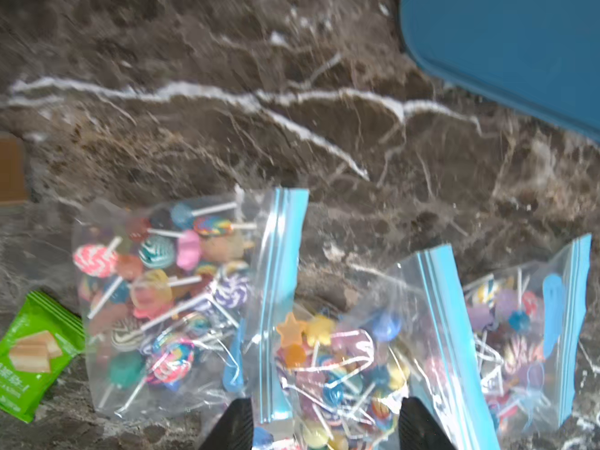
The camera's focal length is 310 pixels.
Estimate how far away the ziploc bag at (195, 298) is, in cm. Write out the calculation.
Actual size ≈ 13.1 cm
Edge pixels: (188, 200), (204, 407)
Size in the image = √((204 - 188)² + (407 - 200)²) = 208 px
Depth = focal length · actual size / size in the image = 310 · 13.1 / 208 = 19.5 cm
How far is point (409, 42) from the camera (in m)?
0.19
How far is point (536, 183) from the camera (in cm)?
22.6
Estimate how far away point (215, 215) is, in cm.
18.6
